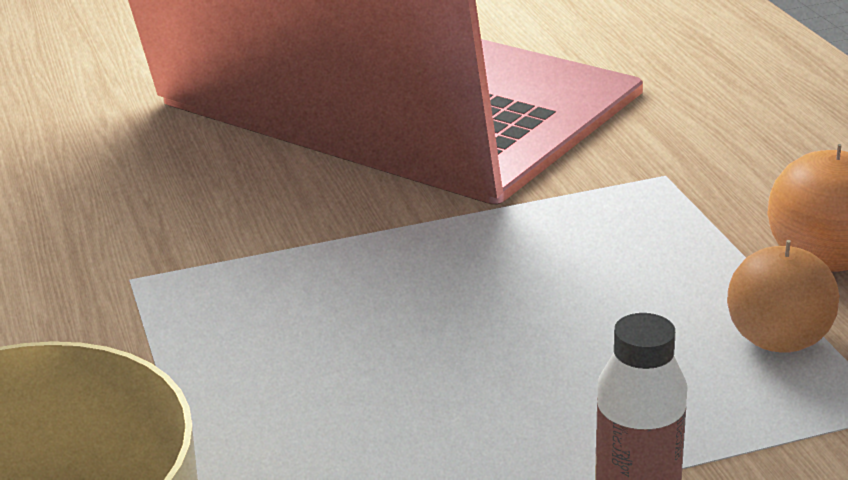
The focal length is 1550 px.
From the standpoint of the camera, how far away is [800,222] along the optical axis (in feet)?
3.186

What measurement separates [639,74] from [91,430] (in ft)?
2.036

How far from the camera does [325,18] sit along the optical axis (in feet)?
3.517

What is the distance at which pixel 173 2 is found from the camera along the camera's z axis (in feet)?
3.807

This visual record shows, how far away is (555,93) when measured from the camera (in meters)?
1.218

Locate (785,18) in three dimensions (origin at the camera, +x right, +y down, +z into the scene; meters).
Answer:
(0.317, -0.194, 1.361)

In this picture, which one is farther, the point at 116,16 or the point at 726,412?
the point at 116,16

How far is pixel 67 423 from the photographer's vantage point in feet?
2.690

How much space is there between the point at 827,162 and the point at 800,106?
0.244 metres

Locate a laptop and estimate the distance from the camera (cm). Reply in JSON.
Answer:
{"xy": [380, 85], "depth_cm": 108.2}

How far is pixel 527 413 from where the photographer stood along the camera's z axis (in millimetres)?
886

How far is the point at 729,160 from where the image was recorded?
1140 millimetres

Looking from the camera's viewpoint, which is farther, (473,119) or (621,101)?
(621,101)

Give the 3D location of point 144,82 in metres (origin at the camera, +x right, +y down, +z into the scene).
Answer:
(-0.233, -0.131, 1.293)

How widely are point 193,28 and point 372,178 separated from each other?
18.0 cm

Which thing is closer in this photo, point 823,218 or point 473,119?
point 823,218

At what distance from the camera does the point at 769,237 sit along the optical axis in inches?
41.14

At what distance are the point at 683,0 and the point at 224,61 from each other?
0.459 metres
